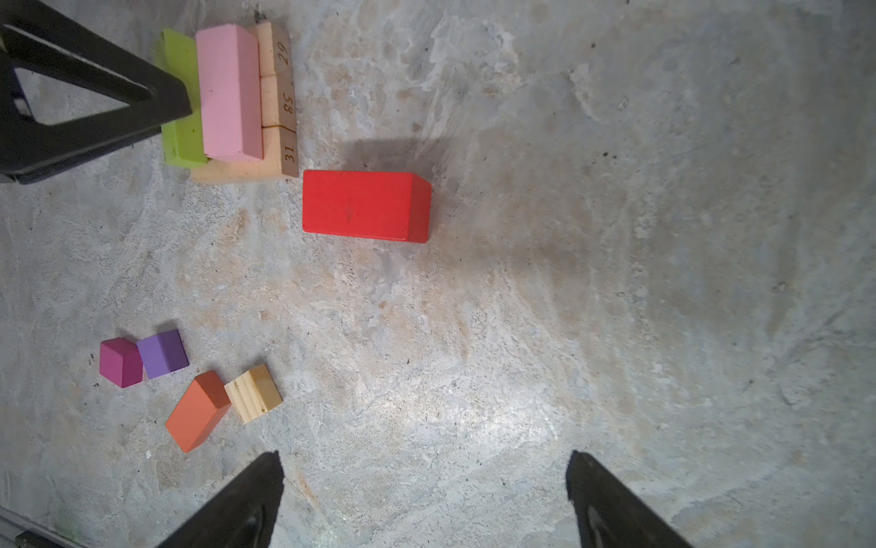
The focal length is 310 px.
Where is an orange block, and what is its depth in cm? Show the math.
Location: (199, 412)
Edges: (181, 398), (216, 424)
Apparent size = √((216 - 181)² + (424 - 398)²) = 44 px
True size ≈ 3.3 cm
Depth = focal length × true size / apparent size = 310 × 3.3 / 44 = 23.2 cm
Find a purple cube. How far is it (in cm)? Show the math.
Location: (162, 352)
Edges: (156, 334), (169, 372)
Apparent size = √((169 - 156)² + (372 - 334)²) = 40 px
True size ≈ 2.9 cm
Depth = focal length × true size / apparent size = 310 × 2.9 / 40 = 22.5 cm
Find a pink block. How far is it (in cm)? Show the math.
Location: (226, 44)
Edges: (200, 95), (259, 91)
Apparent size = √((259 - 200)² + (95 - 91)²) = 59 px
True size ≈ 3.3 cm
Depth = focal length × true size / apparent size = 310 × 3.3 / 59 = 17.3 cm
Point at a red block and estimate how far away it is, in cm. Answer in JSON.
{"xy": [363, 204], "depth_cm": 14.9}
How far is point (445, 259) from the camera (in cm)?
17.0
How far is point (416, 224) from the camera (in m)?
0.151
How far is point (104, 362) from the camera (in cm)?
26.4
